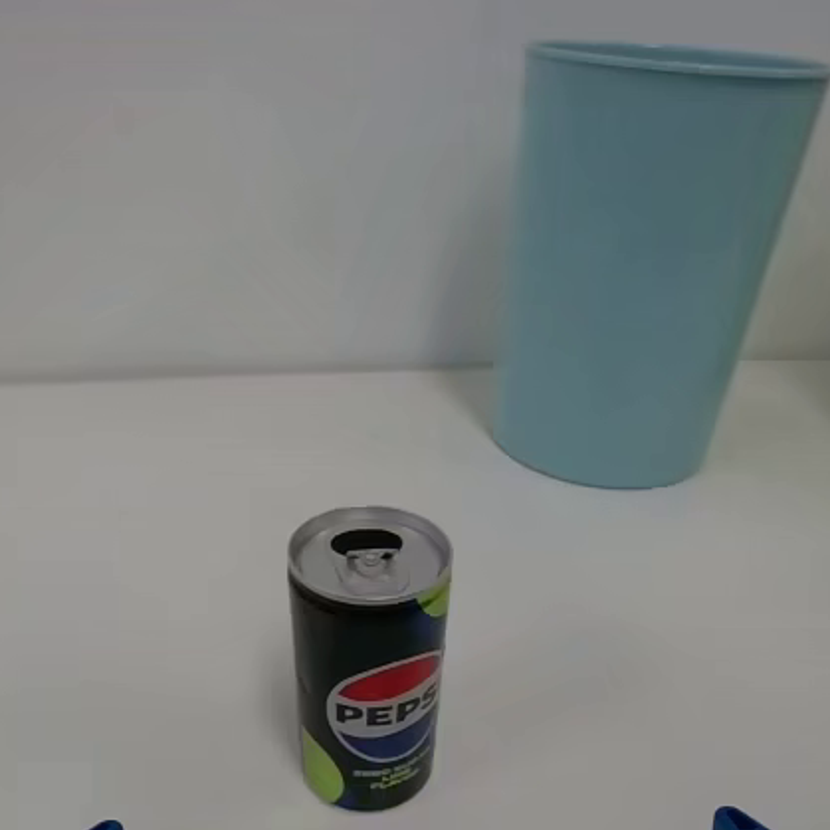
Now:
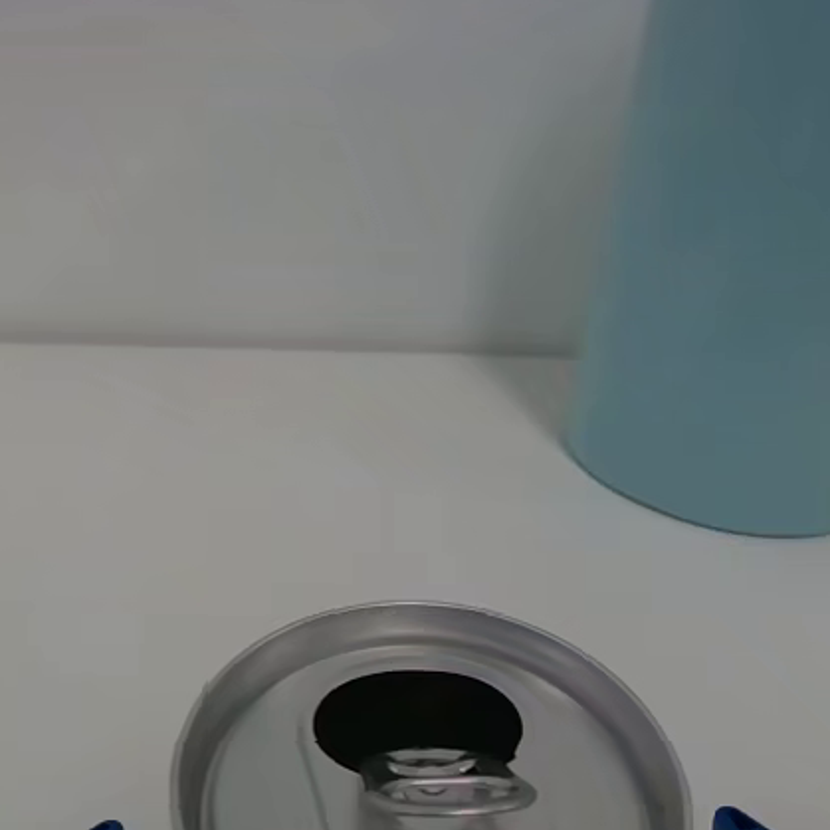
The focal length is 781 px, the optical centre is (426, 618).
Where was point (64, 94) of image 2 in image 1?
[129, 215]
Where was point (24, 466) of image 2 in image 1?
[128, 475]
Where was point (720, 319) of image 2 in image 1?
[573, 350]
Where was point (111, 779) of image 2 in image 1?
[227, 638]
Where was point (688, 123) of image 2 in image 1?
[539, 232]
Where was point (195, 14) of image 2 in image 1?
[216, 157]
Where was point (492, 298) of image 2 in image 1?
[440, 328]
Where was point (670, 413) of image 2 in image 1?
[552, 410]
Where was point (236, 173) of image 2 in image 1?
[249, 257]
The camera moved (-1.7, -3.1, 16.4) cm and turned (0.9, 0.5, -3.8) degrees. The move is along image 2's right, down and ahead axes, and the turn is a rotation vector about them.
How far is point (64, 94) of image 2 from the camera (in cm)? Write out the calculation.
In image 1: (129, 215)
Lens distortion: small
With the camera's turn undone = (129, 215) rotated by (-0.9, -0.5, 3.8) degrees = (150, 210)
Disparity in y = 210 - 94 = 116 px
Pixels from centre = 210 - 618 = -408 px
Depth = (focal length * move down - pixels from centre * move ahead) / disparity = (781 * (-3.1) - (-408) * 16.4) / 116 = (-2421.1 - (-6691.2)) / 116 = 4270.1 / 116 = 36.8 cm
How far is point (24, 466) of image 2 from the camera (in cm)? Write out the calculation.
In image 1: (128, 475)
Lens distortion: small
With the camera's turn undone = (128, 475) rotated by (-0.9, -0.5, 3.8) degrees = (131, 468)
Disparity in x = 131 - 24 = 107 px
Pixels from centre = 131 - 426 = -295 px
Depth = (focal length * move right - pixels from centre * move ahead) / disparity = (781 * (-1.7) - (-295) * 16.4) / 107 = (-1327.7 - (-4838)) / 107 = 3510.3 / 107 = 32.8 cm
